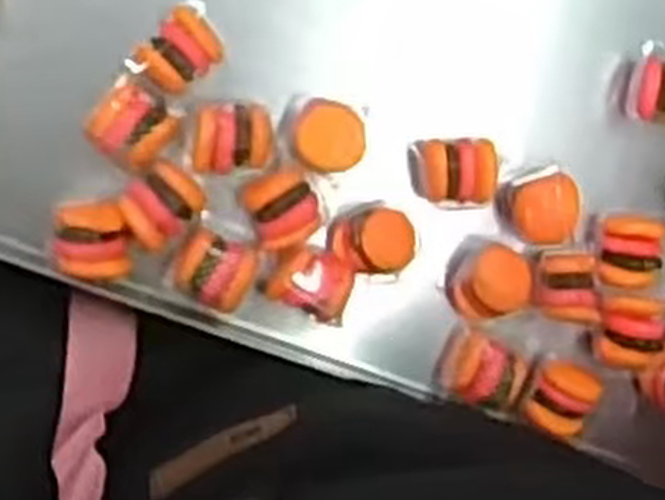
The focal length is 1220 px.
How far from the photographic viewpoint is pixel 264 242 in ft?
1.714

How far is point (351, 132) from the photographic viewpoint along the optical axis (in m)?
0.510

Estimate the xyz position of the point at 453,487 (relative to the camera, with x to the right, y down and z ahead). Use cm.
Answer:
(4.7, 9.2, 48.0)

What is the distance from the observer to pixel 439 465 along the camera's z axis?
48.3cm

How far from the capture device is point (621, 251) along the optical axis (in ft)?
1.781

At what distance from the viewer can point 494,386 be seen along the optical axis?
21.16 inches

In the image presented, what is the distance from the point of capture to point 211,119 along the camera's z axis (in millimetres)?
509

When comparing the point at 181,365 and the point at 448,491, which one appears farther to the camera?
the point at 181,365

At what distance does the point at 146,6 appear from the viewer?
1.228 meters

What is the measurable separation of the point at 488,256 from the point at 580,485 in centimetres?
10.7

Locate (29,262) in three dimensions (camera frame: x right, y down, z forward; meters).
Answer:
(-0.123, 0.004, 0.514)

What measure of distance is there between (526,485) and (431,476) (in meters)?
0.037

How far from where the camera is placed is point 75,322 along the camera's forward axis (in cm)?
56.9

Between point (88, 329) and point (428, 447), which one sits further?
point (88, 329)

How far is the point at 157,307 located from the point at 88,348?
4.4 cm

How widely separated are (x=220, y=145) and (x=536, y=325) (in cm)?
17.9

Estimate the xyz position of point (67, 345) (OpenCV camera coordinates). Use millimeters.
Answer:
(-118, 42, 565)

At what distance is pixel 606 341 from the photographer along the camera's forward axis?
554mm

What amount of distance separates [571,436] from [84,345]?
223 mm

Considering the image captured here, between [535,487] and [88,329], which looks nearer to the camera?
[535,487]

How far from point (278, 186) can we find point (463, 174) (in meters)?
0.080
